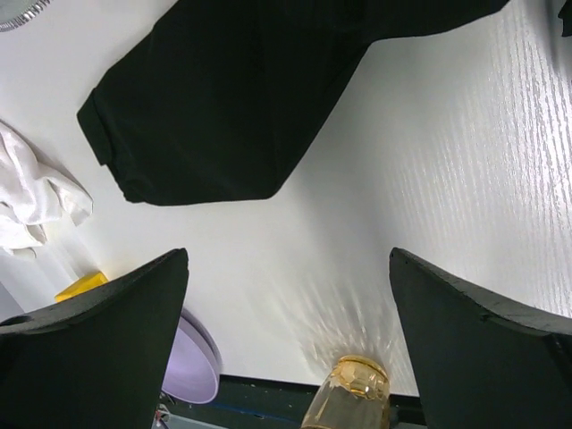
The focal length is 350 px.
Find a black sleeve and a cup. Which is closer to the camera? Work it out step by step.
Black sleeve: pixel (251, 108), depth: about 24.9 cm
Cup: pixel (349, 394), depth: about 34.0 cm
Depths: 24.9 < 34.0
Closer to the camera: black sleeve
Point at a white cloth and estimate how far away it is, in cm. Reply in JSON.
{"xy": [31, 192], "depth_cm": 43.8}
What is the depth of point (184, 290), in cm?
14.7
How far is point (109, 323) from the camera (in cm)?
8.6
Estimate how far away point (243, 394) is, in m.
0.511
